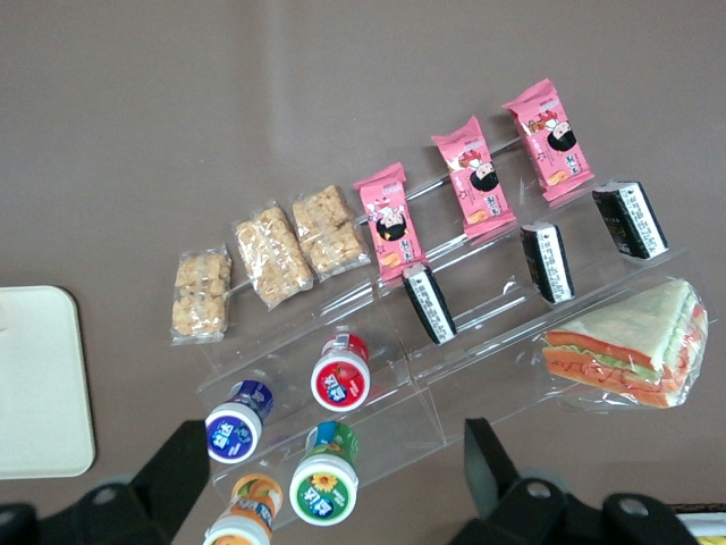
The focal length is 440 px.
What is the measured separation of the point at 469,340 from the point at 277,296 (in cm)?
25.3

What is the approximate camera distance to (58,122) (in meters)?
0.55

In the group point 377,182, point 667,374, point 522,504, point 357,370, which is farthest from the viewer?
point 377,182

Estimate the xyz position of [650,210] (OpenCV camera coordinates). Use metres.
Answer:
(0.268, -0.060, 0.412)

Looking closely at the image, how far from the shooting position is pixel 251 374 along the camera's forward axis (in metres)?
0.58

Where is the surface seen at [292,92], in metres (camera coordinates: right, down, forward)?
(-0.093, -0.222, 0.535)

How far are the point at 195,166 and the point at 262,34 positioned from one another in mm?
180

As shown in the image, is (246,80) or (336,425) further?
(246,80)

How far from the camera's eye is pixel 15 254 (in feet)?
1.87

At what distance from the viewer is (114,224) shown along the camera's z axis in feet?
1.84

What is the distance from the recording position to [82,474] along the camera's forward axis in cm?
61.0

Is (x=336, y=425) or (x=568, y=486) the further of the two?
(x=568, y=486)

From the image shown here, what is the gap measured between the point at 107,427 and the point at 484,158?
1.998 feet

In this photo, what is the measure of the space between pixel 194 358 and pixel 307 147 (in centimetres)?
31.6

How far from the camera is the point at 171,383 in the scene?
58.9 cm

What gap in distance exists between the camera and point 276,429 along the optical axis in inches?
22.81

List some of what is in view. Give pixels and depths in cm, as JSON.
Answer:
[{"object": "green gum", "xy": [327, 485], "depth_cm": 35.2}]

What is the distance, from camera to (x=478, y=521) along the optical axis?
78 mm
